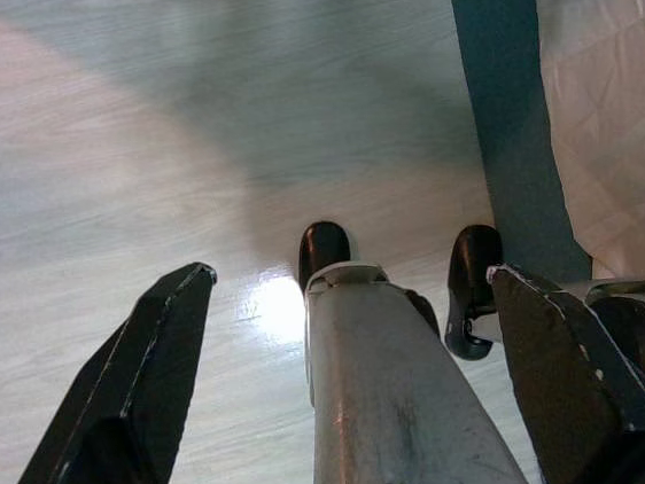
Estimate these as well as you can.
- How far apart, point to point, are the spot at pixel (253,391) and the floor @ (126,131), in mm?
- Approximately 377 mm.
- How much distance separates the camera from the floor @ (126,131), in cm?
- Approximately 58.8 cm.
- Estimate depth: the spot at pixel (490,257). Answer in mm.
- Approximately 600 mm.
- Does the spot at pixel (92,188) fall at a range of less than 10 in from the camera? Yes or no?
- No.
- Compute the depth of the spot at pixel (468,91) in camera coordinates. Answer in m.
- Approximately 0.611 m.
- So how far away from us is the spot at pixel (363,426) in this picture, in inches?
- Approximately 5.9 in.
